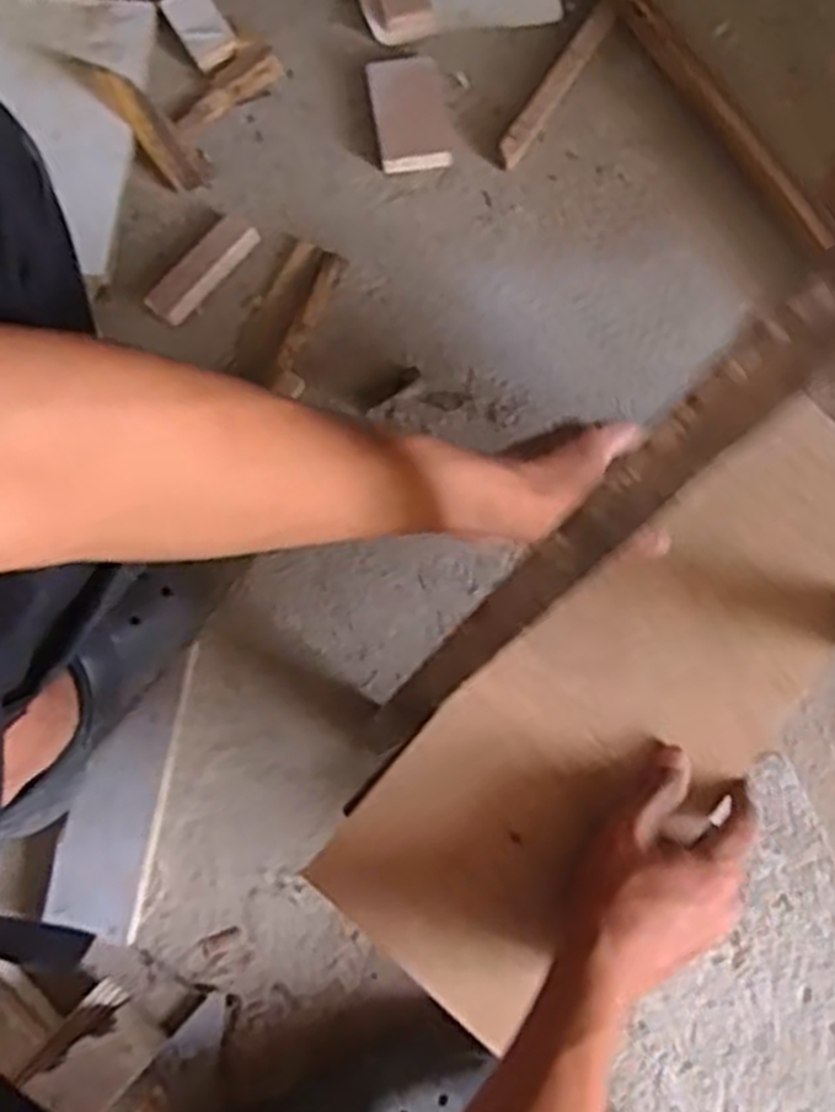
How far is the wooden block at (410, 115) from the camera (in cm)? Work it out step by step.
Opposite edges: (402, 57), (420, 172)
True span ≈ 9.9 cm
Span in the image = √((420 - 402)² + (172 - 57)²) = 116 px
Focal length ≈ 970 px
Distance = focal length · true span / span in the image = 970 · 9.9 / 116 = 82.8 cm
